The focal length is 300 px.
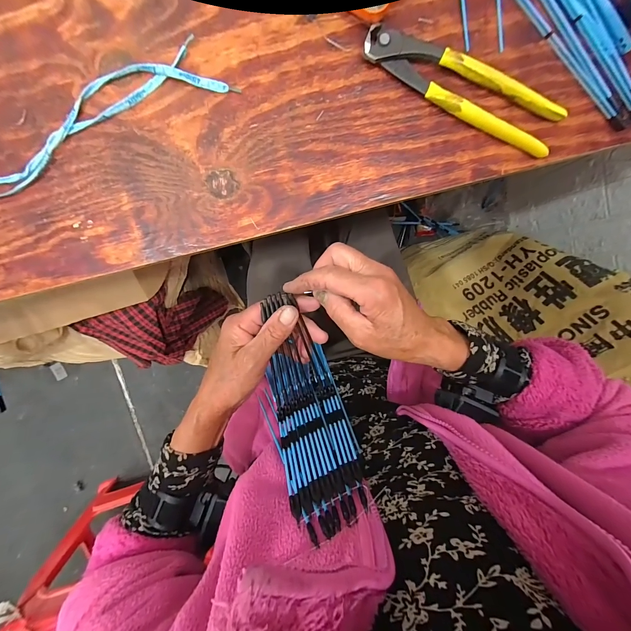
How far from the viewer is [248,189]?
29.8 cm

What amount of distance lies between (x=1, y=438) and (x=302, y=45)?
181.2 centimetres

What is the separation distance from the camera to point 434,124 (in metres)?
0.30

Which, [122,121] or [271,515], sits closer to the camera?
[271,515]

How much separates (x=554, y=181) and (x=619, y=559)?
3.179ft

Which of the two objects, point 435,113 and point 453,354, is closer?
point 453,354

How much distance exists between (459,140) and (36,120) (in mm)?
419

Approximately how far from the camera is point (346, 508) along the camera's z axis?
0.21m

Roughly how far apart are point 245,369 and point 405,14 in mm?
367

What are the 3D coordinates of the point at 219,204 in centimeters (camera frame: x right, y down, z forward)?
(-9.7, -11.3, 29.9)

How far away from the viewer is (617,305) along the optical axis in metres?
0.58

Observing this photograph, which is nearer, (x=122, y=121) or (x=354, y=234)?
(x=122, y=121)

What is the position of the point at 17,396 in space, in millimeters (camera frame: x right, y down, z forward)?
(-1146, 314, 1138)

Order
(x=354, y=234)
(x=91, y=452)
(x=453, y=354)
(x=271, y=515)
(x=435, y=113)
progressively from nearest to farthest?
(x=271, y=515), (x=453, y=354), (x=435, y=113), (x=354, y=234), (x=91, y=452)

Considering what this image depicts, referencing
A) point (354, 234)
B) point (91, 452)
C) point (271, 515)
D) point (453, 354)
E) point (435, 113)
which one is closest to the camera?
point (271, 515)

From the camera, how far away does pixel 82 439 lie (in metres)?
1.21

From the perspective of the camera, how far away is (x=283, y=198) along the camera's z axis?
0.30 meters

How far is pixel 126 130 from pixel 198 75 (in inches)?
3.48

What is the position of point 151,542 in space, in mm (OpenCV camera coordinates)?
(-158, 219, 285)

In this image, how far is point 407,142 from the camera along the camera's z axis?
0.30 m

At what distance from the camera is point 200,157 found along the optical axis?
29.4 centimetres

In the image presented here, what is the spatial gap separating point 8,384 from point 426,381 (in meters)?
1.47

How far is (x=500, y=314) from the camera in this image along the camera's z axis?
0.74 meters
